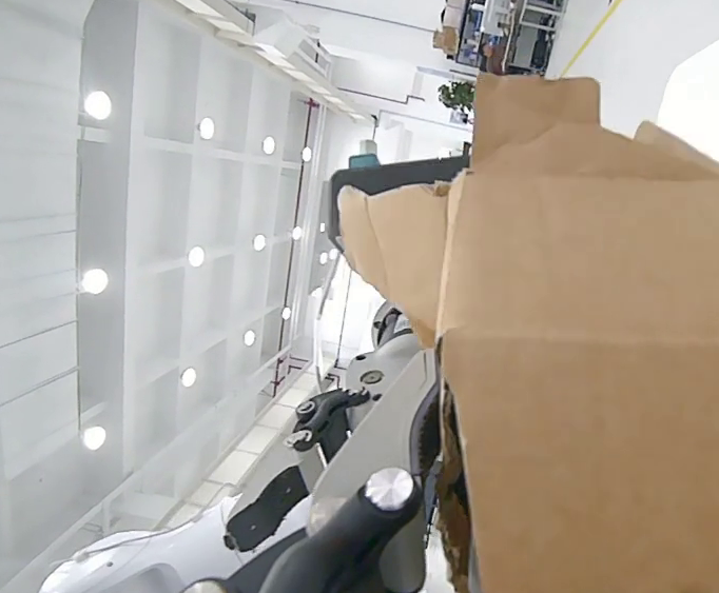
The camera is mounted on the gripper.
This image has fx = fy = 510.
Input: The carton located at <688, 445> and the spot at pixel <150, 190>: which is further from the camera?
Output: The more distant is the spot at pixel <150, 190>.
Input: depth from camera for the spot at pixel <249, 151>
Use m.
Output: Estimated at 6.53m.
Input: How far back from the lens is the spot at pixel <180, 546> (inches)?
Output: Maybe 22in.
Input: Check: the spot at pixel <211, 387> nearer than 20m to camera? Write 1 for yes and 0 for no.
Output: 1
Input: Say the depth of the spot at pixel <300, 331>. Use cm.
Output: Around 729cm.
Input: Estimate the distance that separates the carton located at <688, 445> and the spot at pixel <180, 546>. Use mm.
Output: They're about 598mm apart.
